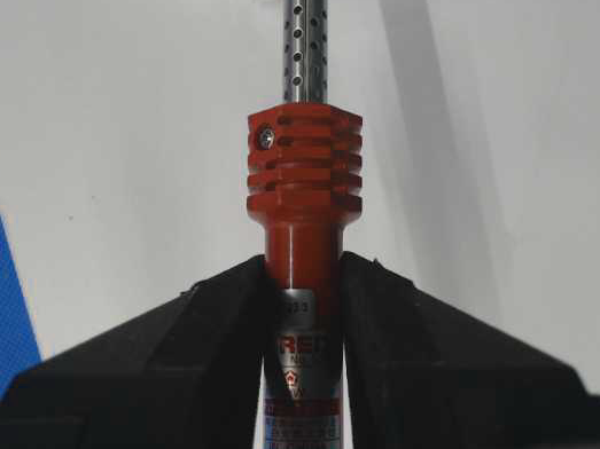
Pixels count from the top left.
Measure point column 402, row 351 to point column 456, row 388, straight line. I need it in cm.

1.3 centimetres

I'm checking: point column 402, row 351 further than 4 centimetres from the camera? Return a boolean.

true

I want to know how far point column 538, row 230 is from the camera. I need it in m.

0.217 metres

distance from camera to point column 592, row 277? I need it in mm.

219 millimetres

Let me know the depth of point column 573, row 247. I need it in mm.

218 millimetres

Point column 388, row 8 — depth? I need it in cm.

20.9 centimetres

